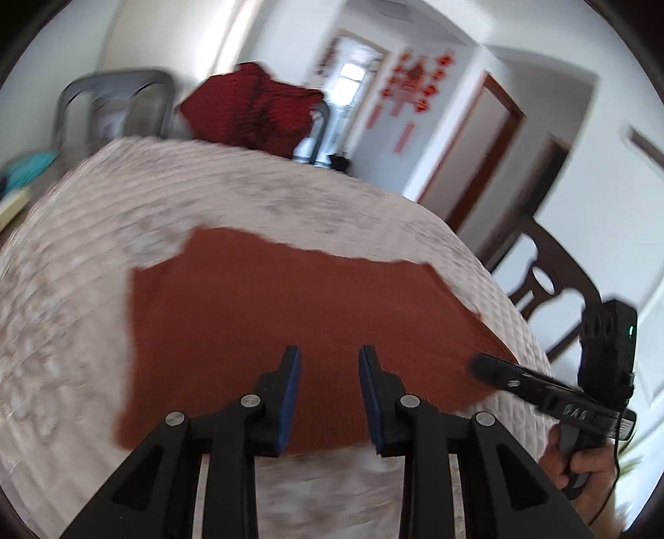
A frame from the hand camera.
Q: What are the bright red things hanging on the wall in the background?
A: They are hanging decorations that look like a cluster of red ornaments with long tassels.
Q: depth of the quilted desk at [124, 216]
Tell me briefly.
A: Roughly 193 millimeters from the viewpoint.
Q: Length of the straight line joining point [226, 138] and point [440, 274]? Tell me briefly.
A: The distance is about 620 millimeters.
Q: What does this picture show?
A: A two-fingered gripper is held over a cloth-covered table with a reddish-brown piece of fabric spread on it, in a room with chairs and doorways behind.
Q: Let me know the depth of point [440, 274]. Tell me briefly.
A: About 353 millimeters from the camera.
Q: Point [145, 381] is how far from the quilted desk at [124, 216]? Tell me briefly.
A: About 185 millimeters.
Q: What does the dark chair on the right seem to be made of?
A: It seems to be made of dark wood.
